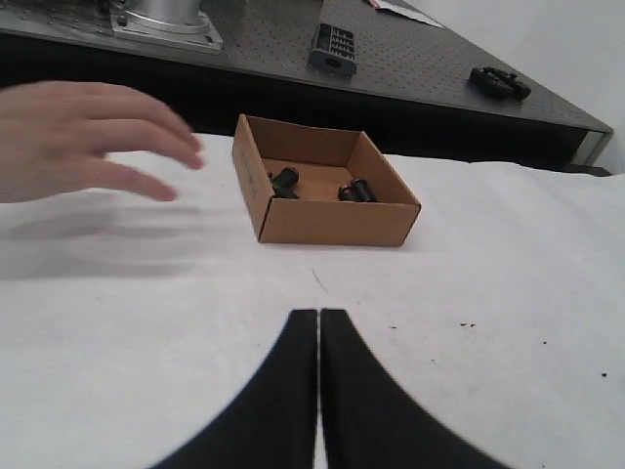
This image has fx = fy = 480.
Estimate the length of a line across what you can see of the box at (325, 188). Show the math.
Actual size ≈ 17.6 cm
Endpoints: (238, 176), (418, 202)
Apparent size = √((418 − 238)² + (202 − 176)²) = 182 px
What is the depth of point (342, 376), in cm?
8.5
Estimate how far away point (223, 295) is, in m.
0.355
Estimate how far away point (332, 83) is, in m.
0.651
